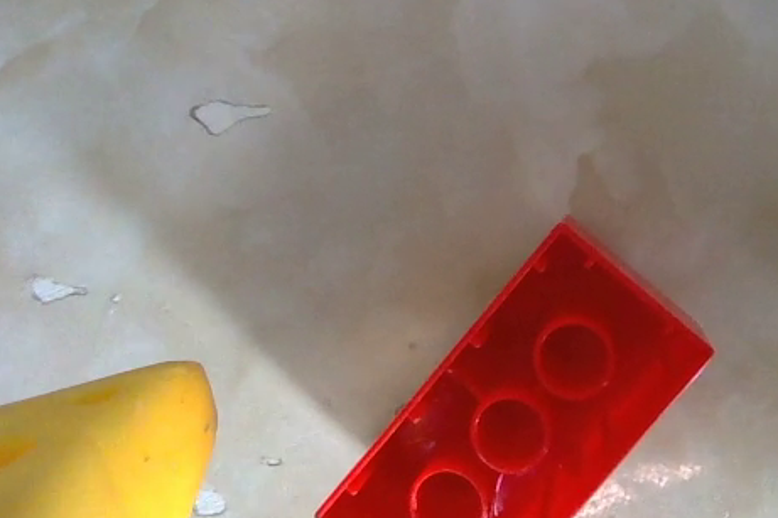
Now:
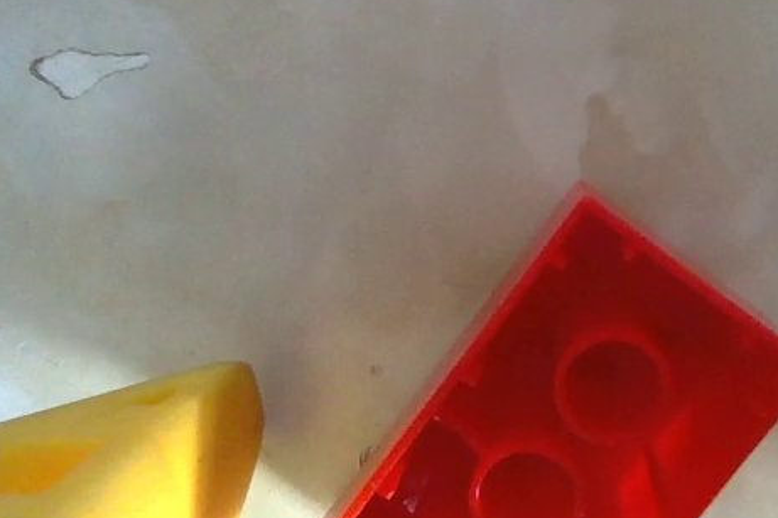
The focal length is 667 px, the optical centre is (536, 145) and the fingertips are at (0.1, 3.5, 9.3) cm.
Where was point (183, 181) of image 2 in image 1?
[286, 198]
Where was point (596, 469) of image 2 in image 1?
[559, 414]
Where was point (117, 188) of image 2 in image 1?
[240, 200]
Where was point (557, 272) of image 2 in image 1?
[538, 274]
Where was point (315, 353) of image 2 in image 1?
[369, 330]
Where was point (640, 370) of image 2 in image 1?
[593, 346]
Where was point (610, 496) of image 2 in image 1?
[567, 435]
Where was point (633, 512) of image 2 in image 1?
[585, 447]
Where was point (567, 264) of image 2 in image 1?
[545, 269]
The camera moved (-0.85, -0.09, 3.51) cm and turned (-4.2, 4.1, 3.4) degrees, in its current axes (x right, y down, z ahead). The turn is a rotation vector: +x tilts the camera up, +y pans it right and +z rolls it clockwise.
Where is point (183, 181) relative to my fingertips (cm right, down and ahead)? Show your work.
Match in image 1: (286, 198)
Lens distortion: small
Corrected for the turn = (286, 198) rotated by (4.2, -4.1, -3.4) degrees = (233, 166)
Shift in x = 233 - 183 = 50 px
Pixels from centre = 233 - 536 = -303 px
Depth = (focal length × move right - pixels from centre × move ahead) / shift = (667 × (-0.85) - (-303) × 3.51) / 50 = (-566.95 - (-1063.53)) / 50 = 496.58 / 50 = 9.9 cm
Right of the camera = (x - centre x) × depth / focal length = (183 - 536) × 9.9 / 667 = -5.2 cm
Down from the camera = (y - centre y) × depth / focal length = (181 - 145) × 9.9 / 667 = 0.5 cm
From the fingertips = (right, down, depth) - fingertips = (-5.2, 0.5, 9.9) - (0.1, 3.5, 9.3) = (-5.3, -3.0, 0.6) cm
Between the fingers? no
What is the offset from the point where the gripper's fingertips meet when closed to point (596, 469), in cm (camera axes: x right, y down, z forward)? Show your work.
Match in image 1: (559, 414)
Lens distortion: small
Corrected for the turn = (559, 414) rotated by (4.2, -4.1, -3.4) degrees = (525, 358)
Shift in y = 358 - 469 = -111 px
Pixels from centre = 358 - 145 = 213 px
Depth = (focal length × move down - pixels from centre × move ahead) / shift = (667 × (-0.09) - 213 × 3.51) / (-111) = (-60.03 - 747.63) / (-111) = -807.66 / (-111) = 7.3 cm
Right of the camera = (x - centre x) × depth / focal length = (596 - 536) × 7.3 / 667 = 0.7 cm
Down from the camera = (y - centre y) × depth / focal length = (469 - 145) × 7.3 / 667 = 3.5 cm
From the fingertips = (right, down, depth) - fingertips = (0.7, 3.5, 7.3) - (0.1, 3.5, 9.3) = (0.6, 0.0, -2.0) cm
Between the fingers? yes
